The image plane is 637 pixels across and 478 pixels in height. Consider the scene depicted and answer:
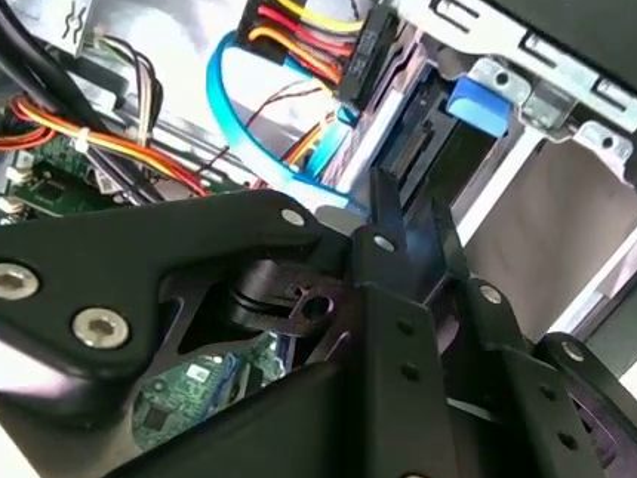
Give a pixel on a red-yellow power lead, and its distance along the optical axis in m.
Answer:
(307,27), 0.151 m

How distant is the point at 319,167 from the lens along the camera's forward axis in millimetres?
251

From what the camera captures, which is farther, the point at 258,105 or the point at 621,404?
the point at 258,105

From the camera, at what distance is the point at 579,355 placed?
119 mm

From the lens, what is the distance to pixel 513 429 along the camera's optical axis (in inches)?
3.39

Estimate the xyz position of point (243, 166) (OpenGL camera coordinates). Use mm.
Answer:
(-42, 41, -340)

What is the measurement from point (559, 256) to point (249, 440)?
0.195 m

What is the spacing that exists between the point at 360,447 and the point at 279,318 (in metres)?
0.047

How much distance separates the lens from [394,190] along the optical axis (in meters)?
0.154

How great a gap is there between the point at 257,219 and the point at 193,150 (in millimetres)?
242

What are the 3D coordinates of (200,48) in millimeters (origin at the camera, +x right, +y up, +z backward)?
(-61, 99, -311)

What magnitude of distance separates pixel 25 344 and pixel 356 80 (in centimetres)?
9.7

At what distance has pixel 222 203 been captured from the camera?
0.353ft

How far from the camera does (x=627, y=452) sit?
3.90 inches

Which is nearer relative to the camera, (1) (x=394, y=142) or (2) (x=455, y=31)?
(2) (x=455, y=31)

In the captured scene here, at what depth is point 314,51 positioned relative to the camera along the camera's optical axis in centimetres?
15.3

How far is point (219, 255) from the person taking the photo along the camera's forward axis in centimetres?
9.6

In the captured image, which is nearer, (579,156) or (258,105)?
(579,156)
